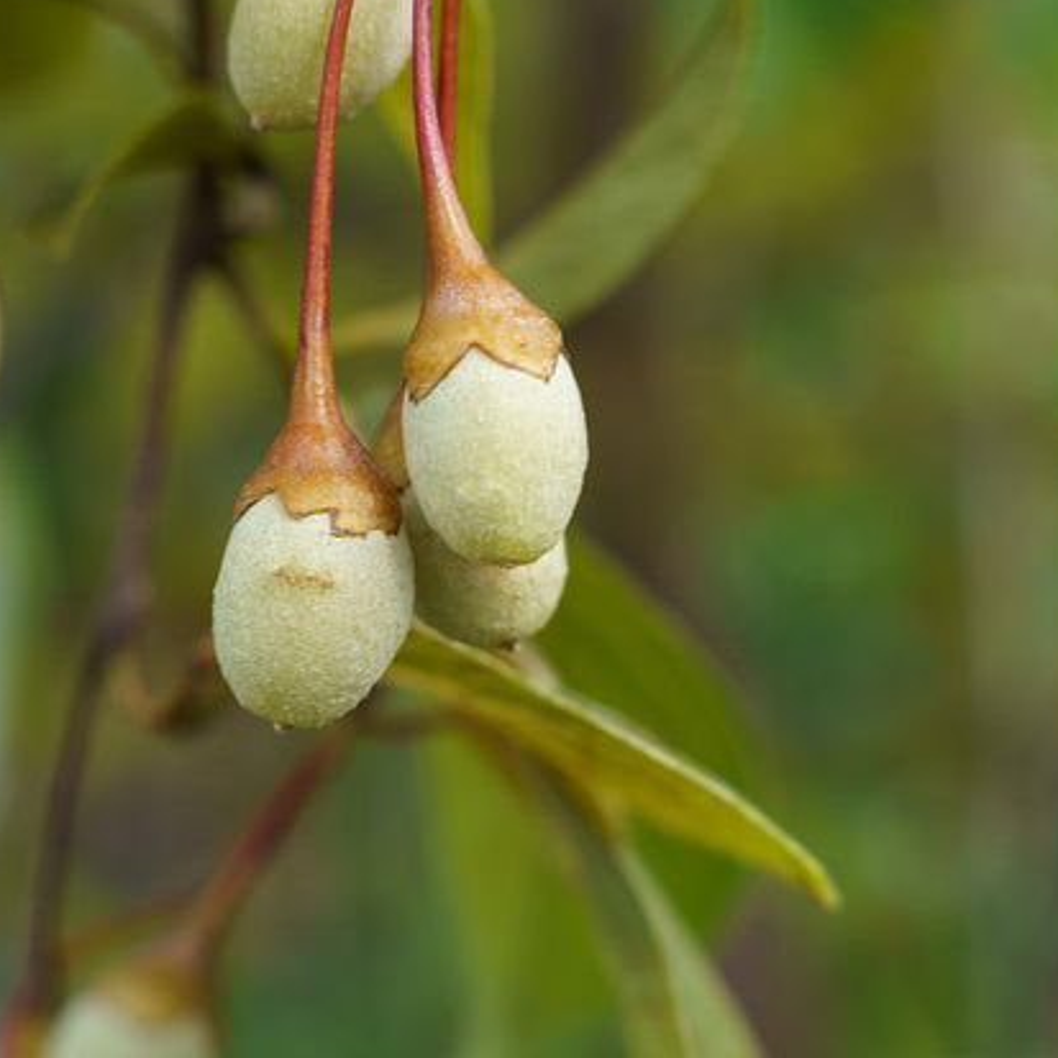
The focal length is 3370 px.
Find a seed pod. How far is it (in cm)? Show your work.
Location: (313, 577)
Endpoints: (295, 726), (331, 406)
Size in pixels = √((331 - 295)² + (726 - 406)²) = 322 px
Real size ≈ 1.6 cm
Depth = focal length × real size / size in pixels = 3370 × 1.6 / 322 = 16.7 cm
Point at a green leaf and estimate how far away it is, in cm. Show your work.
Location: (603, 754)
Endpoints: (403, 646), (833, 887)
Size in pixels = √((833 - 403)² + (887 - 646)²) = 493 px
Real size ≈ 2.8 cm
Depth = focal length × real size / size in pixels = 3370 × 2.8 / 493 = 19.1 cm
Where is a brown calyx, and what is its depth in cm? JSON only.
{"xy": [326, 477], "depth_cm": 16.8}
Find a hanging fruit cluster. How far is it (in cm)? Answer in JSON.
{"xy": [472, 329], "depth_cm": 16.8}
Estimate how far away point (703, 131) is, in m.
0.22
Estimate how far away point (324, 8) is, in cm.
17.5
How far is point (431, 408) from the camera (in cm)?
16.7
